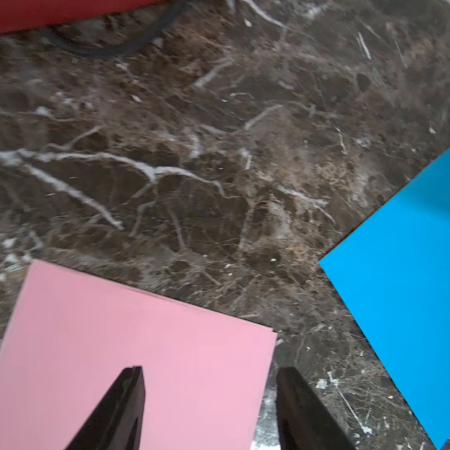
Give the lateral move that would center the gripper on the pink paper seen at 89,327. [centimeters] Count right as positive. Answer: -8.7
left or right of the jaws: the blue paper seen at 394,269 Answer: right
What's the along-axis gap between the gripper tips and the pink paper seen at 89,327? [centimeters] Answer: 8.7
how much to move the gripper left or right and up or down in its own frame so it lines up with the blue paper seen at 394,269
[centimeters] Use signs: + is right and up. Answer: (17.1, -6.1)
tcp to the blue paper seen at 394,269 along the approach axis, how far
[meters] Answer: 0.146
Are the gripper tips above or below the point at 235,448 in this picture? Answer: above
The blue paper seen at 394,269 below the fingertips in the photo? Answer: no
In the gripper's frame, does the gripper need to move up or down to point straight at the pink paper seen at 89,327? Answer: down
